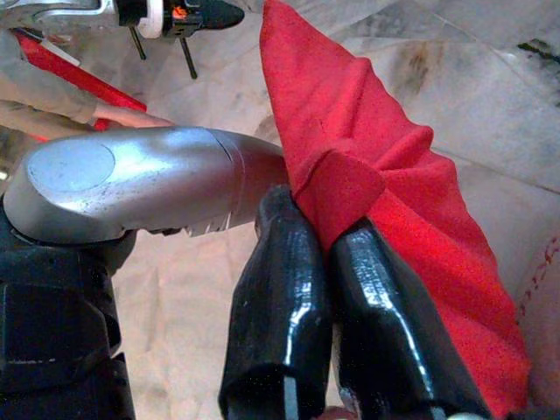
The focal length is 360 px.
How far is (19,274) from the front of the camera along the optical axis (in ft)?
0.612

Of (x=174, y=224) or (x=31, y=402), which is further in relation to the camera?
(x=174, y=224)

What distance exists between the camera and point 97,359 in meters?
0.190

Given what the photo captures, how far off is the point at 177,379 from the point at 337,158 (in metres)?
1.048

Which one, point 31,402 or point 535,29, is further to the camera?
point 535,29

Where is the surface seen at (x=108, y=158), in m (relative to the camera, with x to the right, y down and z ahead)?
(-0.116, -0.031, 0.236)

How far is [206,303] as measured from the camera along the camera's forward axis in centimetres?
99.0

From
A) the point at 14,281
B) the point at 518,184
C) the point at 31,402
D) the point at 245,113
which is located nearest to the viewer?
the point at 31,402

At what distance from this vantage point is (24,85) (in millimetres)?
1125

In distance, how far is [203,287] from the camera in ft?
3.321

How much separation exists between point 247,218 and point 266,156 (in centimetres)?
5.9

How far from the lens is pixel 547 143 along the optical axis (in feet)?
2.284

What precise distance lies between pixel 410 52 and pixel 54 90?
1135 millimetres

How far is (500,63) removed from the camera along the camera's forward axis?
0.788 metres

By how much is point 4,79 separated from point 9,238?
3.867 feet

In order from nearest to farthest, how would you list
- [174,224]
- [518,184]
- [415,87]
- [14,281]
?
[14,281]
[174,224]
[518,184]
[415,87]

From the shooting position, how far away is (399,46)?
920 millimetres

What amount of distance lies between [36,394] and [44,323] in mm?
31

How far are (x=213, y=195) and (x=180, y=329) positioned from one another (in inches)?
33.11

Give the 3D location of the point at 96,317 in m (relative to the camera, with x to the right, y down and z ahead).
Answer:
(-0.107, 0.065, 0.202)

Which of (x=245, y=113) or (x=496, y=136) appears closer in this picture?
(x=496, y=136)

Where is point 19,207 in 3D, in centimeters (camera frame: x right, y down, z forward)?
(-16.7, 0.2, 22.2)

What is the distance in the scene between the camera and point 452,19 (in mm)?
875
